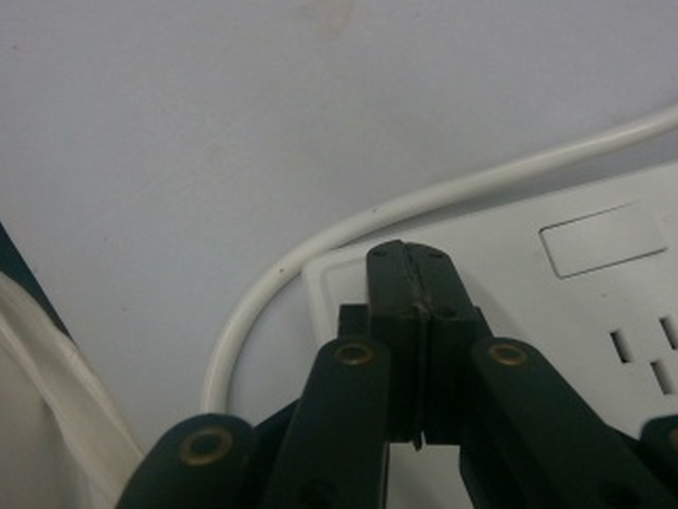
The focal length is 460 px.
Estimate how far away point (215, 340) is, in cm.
14.4
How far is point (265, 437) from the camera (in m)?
0.065
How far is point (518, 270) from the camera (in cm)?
11.9
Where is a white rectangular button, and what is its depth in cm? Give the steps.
Pixel: (615, 236)
Endpoints: (548, 255), (654, 225)
Apparent size = sqrt((654 - 548)**2 + (255 - 225)**2) = 110 px
Real size ~ 2.9 cm
Distance = focal length * real size / apparent size = 460 * 2.9 / 110 = 12.1 cm
